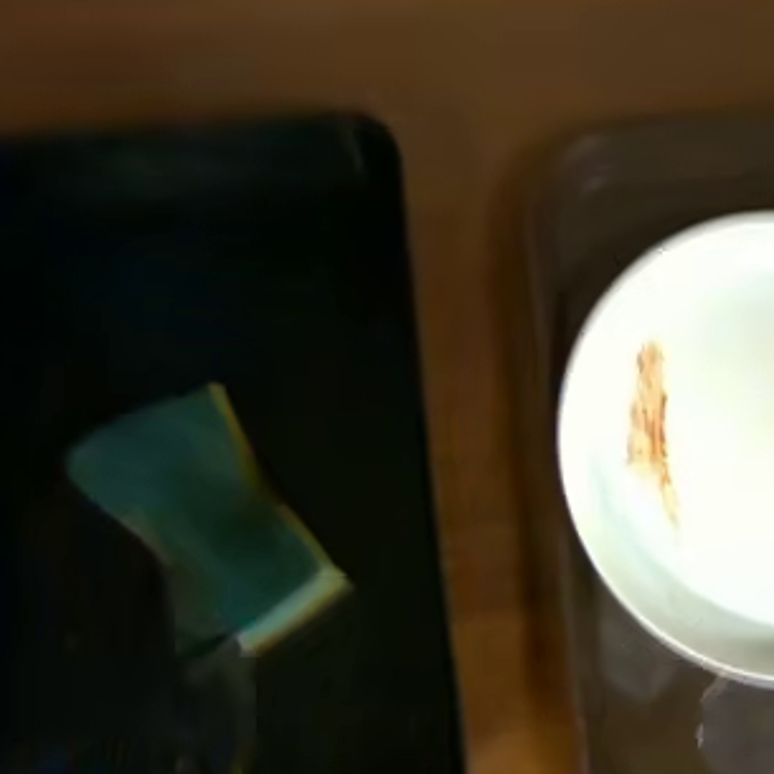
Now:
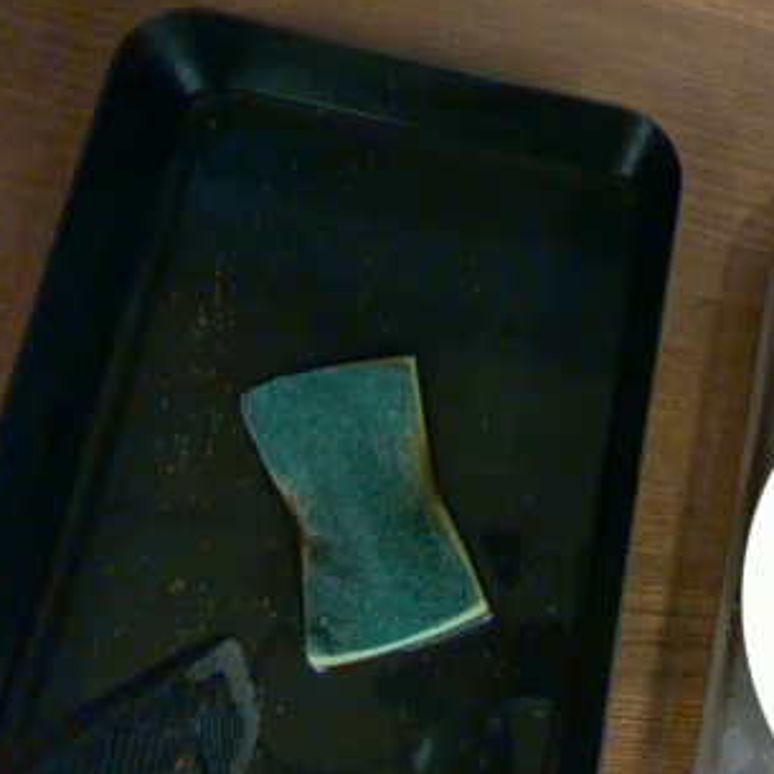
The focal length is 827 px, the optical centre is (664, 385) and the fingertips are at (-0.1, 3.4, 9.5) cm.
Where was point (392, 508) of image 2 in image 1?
[220, 516]
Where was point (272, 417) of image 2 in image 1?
[98, 467]
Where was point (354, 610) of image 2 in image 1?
[214, 611]
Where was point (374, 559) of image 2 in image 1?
[216, 563]
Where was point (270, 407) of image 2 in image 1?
[93, 459]
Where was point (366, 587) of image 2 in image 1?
[216, 588]
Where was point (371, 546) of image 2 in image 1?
[210, 553]
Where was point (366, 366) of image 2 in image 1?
[176, 402]
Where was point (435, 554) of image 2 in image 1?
[273, 545]
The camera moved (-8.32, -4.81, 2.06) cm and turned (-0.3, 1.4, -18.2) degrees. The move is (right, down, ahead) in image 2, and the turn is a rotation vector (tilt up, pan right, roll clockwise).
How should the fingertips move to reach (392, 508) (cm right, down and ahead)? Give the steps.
Match in image 1: (220, 516)
Lens distortion: small
Without the rotation = (220, 516) rotated by (0.3, -1.4, 18.2) degrees = (176, 363)
Parallax in x = 176 − 392 = -216 px
Pixels from centre = 176 − 664 = -488 px
Depth = (focal length × move right − pixels from centre × move ahead) / parallax = (827 × (-8.32) − (-488) × 2.06) / (-216) = (-6880.64 − (-1005.28)) / (-216) = -5875.36 / (-216) = 27.2 cm
Right of the camera = (x − centre x) × depth / focal length = (392 − 664) × 27.2 / 827 = -8.9 cm
Down from the camera = (y − centre y) × depth / focal length = (508 − 385) × 27.2 / 827 = 4.0 cm
From the fingertips = (right, down, depth) − fingertips = (-8.9, 4.0, 27.2) − (-0.1, 3.4, 9.5) = (-8.8, 0.6, 17.7) cm
Is that point where the fingertips would close? no
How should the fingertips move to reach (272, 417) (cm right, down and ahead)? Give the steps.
Match in image 1: (98, 467)
Lens distortion: small
Without the rotation = (98, 467) rotated by (0.3, -1.4, 18.2) degrees = (71, 277)
Parallax in x = 71 − 272 = -201 px
Pixels from centre = 71 − 664 = -593 px
Depth = (focal length × move right − pixels from centre × move ahead) / parallax = (827 × (-8.32) − (-593) × 2.06) / (-201) = (-6880.64 − (-1221.58)) / (-201) = -5659.06 / (-201) = 28.2 cm
Right of the camera = (x − centre x) × depth / focal length = (272 − 664) × 28.2 / 827 = -13.4 cm
Down from the camera = (y − centre y) × depth / focal length = (417 − 385) × 28.2 / 827 = 1.1 cm
From the fingertips = (right, down, depth) − fingertips = (-13.4, 1.1, 28.2) − (-0.1, 3.4, 9.5) = (-13.3, -2.3, 18.7) cm
Is that point where the fingertips would close? no
